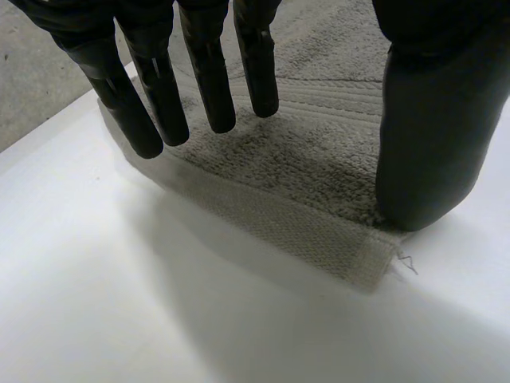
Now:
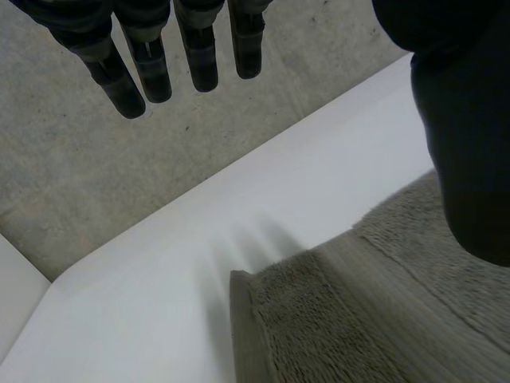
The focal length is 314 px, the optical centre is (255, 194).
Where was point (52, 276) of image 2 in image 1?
out of view
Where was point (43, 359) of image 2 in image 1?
out of view
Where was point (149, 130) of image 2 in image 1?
out of view
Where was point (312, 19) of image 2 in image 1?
out of view
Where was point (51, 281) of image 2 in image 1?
out of view
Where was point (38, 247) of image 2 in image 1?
out of view
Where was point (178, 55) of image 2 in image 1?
out of view
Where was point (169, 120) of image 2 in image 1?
out of view
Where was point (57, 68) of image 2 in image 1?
out of view
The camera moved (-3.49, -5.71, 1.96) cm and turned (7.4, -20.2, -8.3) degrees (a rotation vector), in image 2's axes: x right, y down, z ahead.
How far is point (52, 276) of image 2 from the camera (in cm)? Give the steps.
In image 1: out of view, so can't triangulate
Depth ~ 56.5 cm
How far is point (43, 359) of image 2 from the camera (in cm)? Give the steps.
In image 1: out of view, so can't triangulate
Depth ~ 32.2 cm
